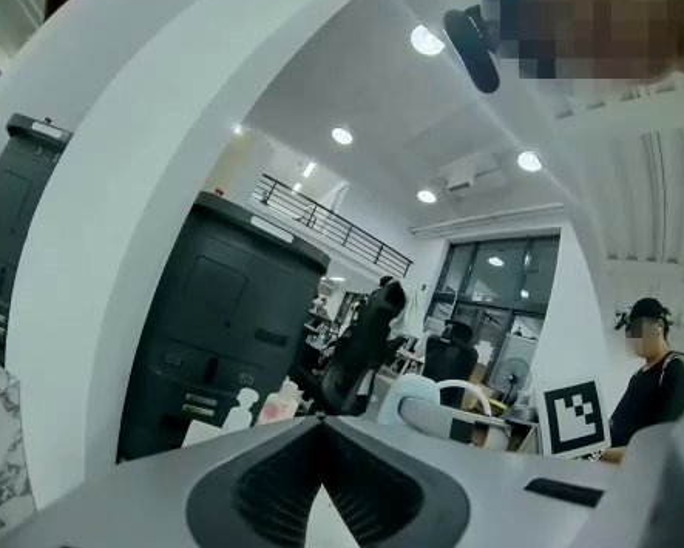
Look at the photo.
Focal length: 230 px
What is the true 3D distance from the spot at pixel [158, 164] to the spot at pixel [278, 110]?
As the crow flies, the spot at pixel [158, 164] to the spot at pixel [278, 110] is 647 centimetres.

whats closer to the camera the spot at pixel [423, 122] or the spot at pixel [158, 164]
For the spot at pixel [423, 122] versus the spot at pixel [158, 164], closer to the camera is the spot at pixel [158, 164].

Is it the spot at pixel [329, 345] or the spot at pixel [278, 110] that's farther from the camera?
Of the spot at pixel [329, 345] and the spot at pixel [278, 110], the more remote from the camera is the spot at pixel [278, 110].

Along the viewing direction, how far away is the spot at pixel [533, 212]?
The distance from the camera to the spot at pixel [533, 212] comes out to 448 centimetres.

